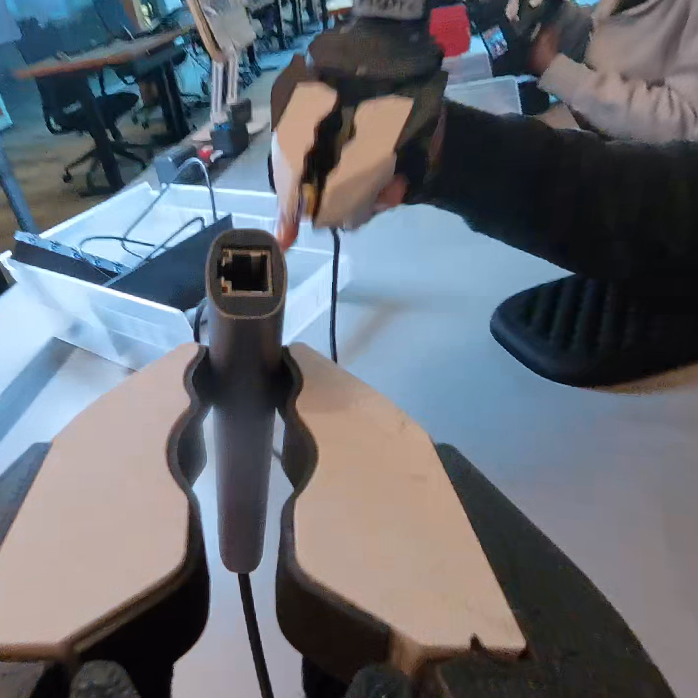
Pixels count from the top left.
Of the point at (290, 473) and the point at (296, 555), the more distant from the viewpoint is the point at (290, 473).
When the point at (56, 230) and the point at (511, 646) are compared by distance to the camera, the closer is the point at (511, 646).
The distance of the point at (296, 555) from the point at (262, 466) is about 6 cm.
